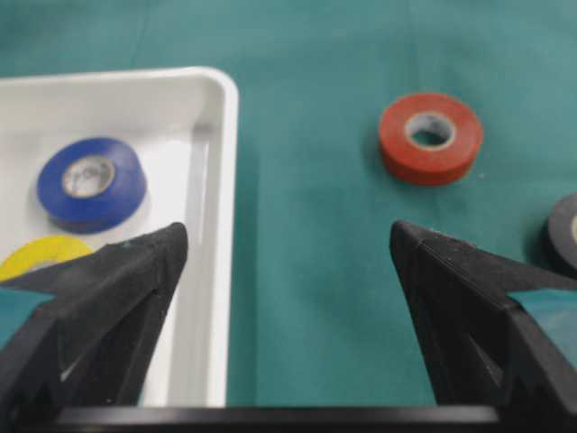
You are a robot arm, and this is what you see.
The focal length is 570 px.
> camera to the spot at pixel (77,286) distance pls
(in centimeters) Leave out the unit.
10.9
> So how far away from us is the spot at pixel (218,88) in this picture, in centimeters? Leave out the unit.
43.6
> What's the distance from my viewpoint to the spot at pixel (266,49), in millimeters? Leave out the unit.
512
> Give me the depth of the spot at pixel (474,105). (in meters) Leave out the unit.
0.462
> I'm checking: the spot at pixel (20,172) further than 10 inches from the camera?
Yes
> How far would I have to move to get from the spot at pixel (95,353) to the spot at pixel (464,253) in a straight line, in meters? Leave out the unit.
0.087
